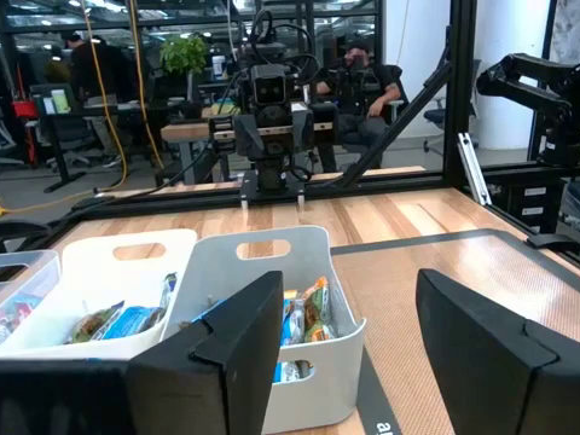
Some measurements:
Query: Using depth, how far is the spot at pixel (x=248, y=57) from the spot at pixel (x=110, y=76)?
Result: roughly 349.6 cm
Query: please estimate depth for the spot at pixel (x=40, y=181)
Result: roughly 389.5 cm
Query: how far the spot at pixel (x=51, y=91) from the spot at pixel (x=40, y=181)
Result: roughly 89.3 cm
Query: Please report the distance between the lens and the spot at pixel (x=248, y=57).
Result: roughly 58.3 cm
Query: Depth estimate for the spot at pixel (x=284, y=354), please.
Result: roughly 25.1 cm
